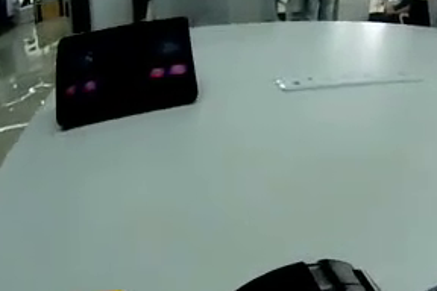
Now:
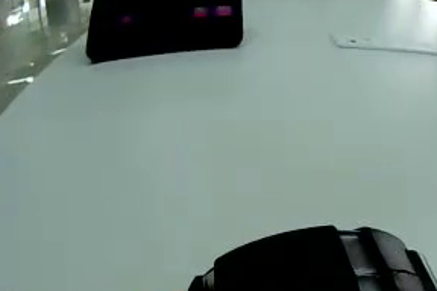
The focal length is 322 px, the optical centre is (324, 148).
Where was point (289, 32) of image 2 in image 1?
[238, 81]
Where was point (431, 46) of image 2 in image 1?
[372, 75]
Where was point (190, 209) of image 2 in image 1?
[188, 259]
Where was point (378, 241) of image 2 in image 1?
[333, 267]
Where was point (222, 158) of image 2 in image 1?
[203, 212]
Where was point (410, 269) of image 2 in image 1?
[356, 281]
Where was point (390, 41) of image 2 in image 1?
[333, 77]
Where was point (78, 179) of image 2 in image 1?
[84, 246]
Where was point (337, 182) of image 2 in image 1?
[300, 220]
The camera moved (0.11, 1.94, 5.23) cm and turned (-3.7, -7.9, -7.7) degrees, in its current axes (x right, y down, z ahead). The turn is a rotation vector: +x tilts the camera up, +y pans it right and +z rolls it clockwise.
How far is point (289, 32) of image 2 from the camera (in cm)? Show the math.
Same point in image 1: (238, 81)
Lens distortion: too large to triangulate
Estimated depth: about 48.9 cm
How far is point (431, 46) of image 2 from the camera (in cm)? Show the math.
Same point in image 1: (372, 75)
Lens distortion: too large to triangulate
Estimated depth: about 53.3 cm
